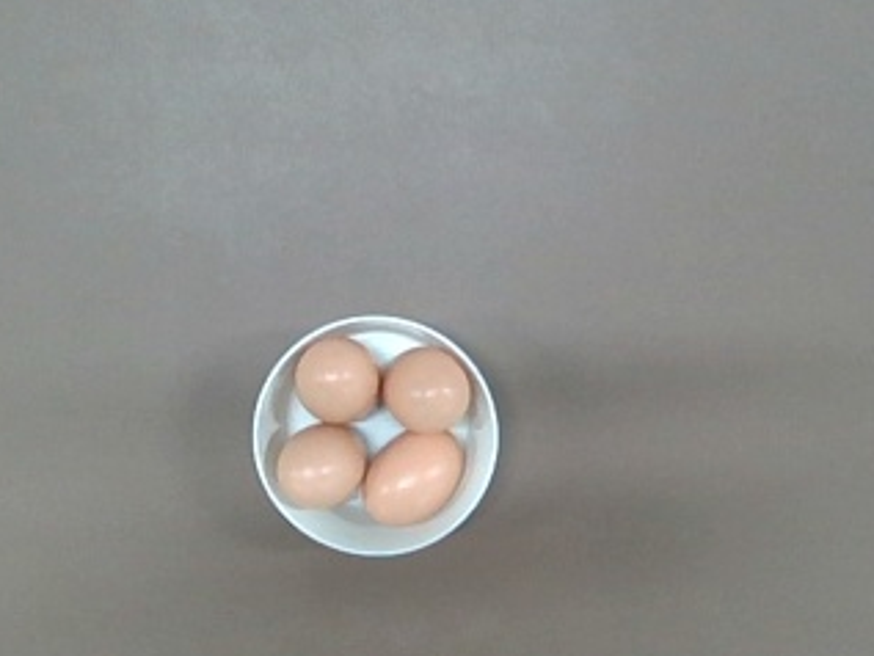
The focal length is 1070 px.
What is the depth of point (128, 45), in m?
0.54
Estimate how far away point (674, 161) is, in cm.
54.6
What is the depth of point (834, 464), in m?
0.57
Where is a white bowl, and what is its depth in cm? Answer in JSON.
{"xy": [346, 530], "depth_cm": 53.5}
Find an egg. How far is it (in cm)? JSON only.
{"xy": [414, 475], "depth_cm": 51.5}
